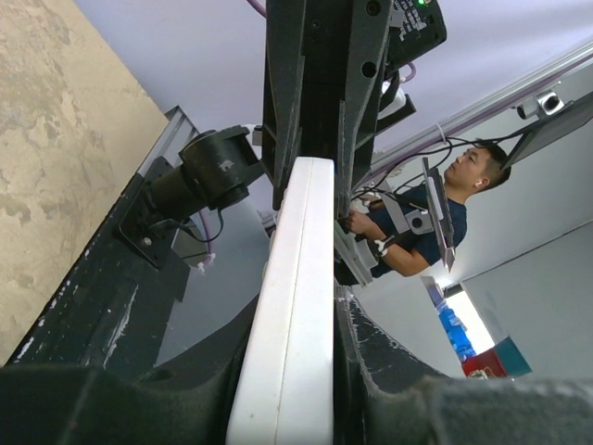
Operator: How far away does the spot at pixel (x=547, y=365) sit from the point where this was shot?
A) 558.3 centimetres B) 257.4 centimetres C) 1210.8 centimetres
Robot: B
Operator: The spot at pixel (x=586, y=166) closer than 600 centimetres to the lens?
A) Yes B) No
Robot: A
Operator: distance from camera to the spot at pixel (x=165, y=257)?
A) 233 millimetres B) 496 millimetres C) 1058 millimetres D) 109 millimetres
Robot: B
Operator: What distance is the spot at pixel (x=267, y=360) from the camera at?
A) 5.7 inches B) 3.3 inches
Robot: B
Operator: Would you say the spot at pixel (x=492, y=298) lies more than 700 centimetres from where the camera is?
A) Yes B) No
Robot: B
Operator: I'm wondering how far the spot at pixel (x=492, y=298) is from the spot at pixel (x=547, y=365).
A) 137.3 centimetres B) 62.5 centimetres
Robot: B
